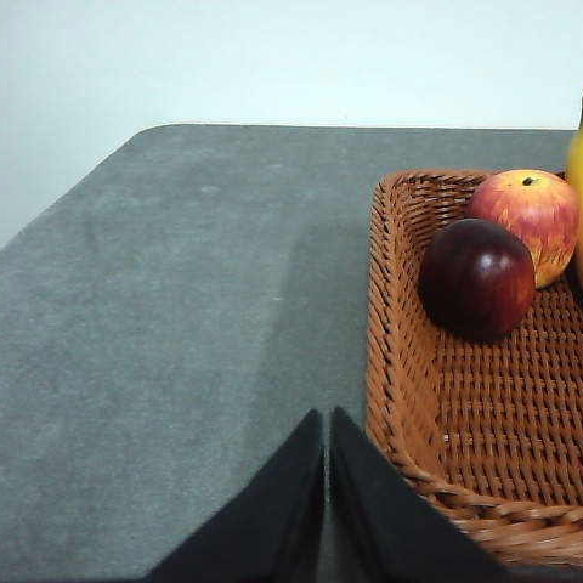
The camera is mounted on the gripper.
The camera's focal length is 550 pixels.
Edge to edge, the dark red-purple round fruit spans 2.5 inches.
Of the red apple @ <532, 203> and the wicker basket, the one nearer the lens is the wicker basket.
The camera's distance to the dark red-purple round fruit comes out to 11.4 inches.
